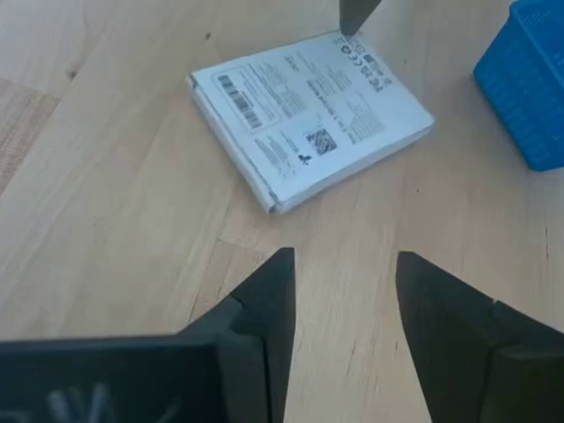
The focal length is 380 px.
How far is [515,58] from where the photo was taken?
223mm

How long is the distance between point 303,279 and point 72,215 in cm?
11.4

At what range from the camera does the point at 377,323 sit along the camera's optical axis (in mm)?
201

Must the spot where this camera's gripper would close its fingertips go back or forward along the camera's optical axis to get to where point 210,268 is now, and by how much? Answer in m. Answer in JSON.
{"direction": "forward", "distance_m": 0.083}

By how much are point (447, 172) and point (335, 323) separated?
0.414 feet

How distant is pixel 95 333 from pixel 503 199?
25.2 centimetres

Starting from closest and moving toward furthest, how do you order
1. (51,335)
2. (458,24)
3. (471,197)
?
(51,335)
(471,197)
(458,24)

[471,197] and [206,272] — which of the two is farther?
[471,197]

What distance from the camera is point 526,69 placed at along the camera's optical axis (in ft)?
0.718

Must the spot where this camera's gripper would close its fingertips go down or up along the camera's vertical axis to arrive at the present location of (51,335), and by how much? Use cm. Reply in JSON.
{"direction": "down", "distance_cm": 3.4}

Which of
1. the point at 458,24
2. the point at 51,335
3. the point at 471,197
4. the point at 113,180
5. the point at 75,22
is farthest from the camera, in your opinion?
the point at 458,24

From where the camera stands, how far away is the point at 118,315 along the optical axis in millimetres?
176

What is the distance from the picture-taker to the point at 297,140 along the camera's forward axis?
0.206m

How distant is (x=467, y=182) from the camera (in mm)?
244

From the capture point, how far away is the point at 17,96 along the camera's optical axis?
0.195 metres

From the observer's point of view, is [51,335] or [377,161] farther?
[377,161]

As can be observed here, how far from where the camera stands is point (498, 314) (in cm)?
6.7

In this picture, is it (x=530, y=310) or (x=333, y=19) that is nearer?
(x=530, y=310)

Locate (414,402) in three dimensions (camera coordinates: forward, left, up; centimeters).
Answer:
(19.3, -6.9, -10.0)

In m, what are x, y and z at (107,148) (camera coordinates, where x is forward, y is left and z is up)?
(0.197, 0.086, 0.031)

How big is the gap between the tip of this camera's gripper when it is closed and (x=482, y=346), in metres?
0.050

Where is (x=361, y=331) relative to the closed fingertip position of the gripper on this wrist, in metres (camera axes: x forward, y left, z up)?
(0.090, -0.021, -0.046)

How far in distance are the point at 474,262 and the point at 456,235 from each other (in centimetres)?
2.0

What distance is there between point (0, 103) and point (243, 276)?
0.142 m

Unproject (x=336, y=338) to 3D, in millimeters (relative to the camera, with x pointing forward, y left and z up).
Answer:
(194, -28, -65)

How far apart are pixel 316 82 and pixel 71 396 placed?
0.683ft

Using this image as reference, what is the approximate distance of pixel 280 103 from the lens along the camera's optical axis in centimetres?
21.0
